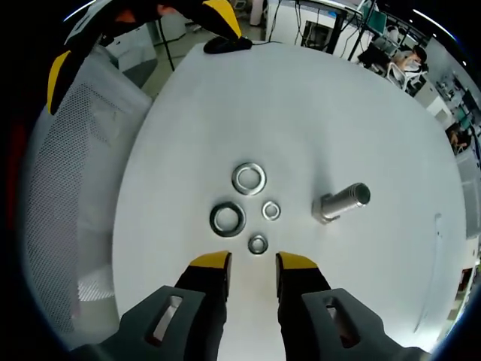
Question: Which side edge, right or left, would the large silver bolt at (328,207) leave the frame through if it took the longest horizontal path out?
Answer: Left

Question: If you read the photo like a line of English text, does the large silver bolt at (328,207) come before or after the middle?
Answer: After

